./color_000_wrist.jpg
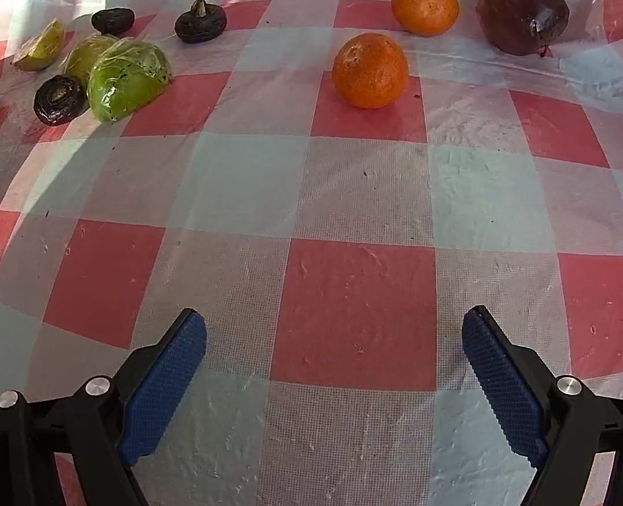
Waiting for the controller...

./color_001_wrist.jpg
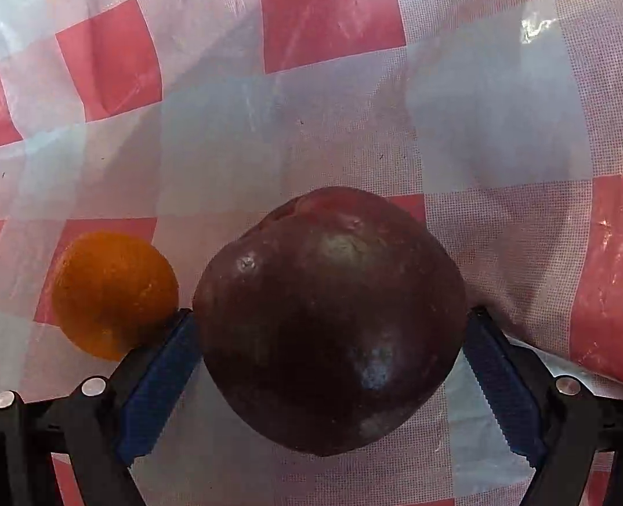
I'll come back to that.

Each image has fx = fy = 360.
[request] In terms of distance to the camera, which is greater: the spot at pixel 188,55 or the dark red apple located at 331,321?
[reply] the spot at pixel 188,55
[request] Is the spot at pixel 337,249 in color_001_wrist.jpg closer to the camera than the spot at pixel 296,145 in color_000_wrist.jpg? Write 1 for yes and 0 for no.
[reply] 1
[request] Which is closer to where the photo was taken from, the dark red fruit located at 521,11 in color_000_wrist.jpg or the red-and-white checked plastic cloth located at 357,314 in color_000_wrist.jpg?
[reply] the red-and-white checked plastic cloth
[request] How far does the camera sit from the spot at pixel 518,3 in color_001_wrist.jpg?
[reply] 71 millimetres
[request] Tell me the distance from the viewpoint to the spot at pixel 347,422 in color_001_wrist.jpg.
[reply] 69 millimetres
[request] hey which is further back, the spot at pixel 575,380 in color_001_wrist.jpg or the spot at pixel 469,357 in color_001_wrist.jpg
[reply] the spot at pixel 469,357 in color_001_wrist.jpg
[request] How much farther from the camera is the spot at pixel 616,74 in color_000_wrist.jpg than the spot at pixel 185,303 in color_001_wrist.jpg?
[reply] 27 millimetres
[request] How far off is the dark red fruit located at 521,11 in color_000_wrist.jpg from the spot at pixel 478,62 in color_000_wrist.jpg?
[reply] 47 millimetres
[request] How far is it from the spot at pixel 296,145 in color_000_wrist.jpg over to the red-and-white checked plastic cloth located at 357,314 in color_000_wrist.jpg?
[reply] 85 millimetres
